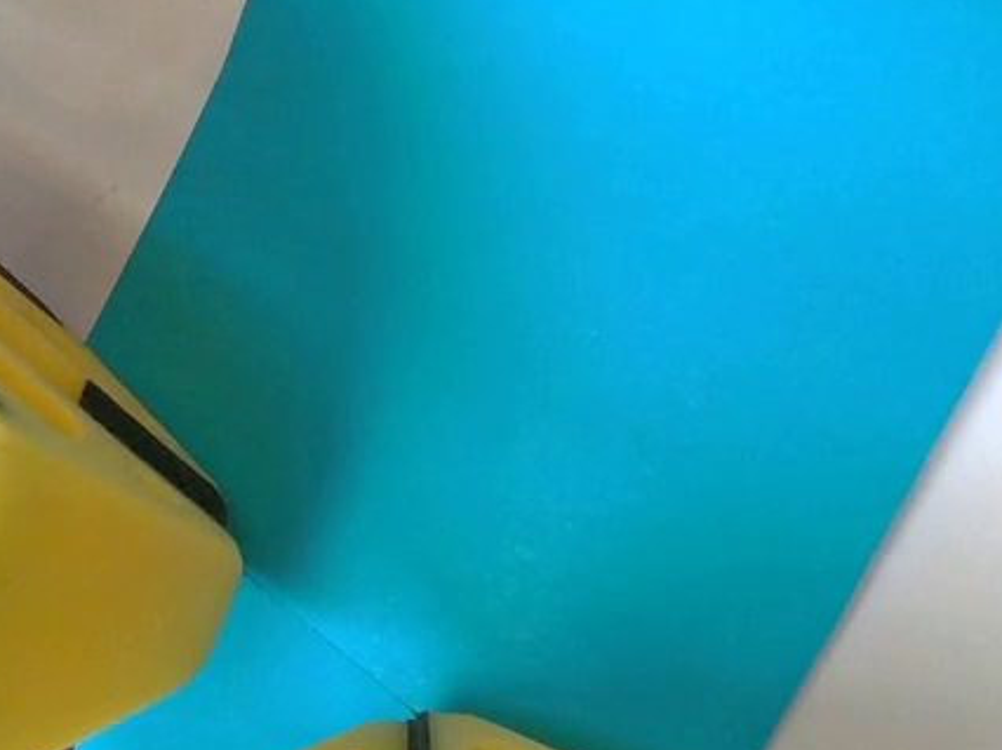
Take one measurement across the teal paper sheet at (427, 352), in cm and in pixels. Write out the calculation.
Physical size ≈ 10.0 cm
Opposite edges: (104, 352), (982, 352)
Size in the image = 982 - 104 = 878 px
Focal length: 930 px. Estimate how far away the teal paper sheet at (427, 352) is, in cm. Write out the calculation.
Depth = focal length × physical size / size in the image = 930 × 10.0 / 878 = 10.6 cm
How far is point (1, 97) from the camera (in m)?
0.139
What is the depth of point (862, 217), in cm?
8.9
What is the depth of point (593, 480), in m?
0.095
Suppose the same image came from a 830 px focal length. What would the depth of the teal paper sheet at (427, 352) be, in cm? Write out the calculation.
Depth = focal length × physical size / size in the image = 830 × 10.0 / 878 = 9.5 cm
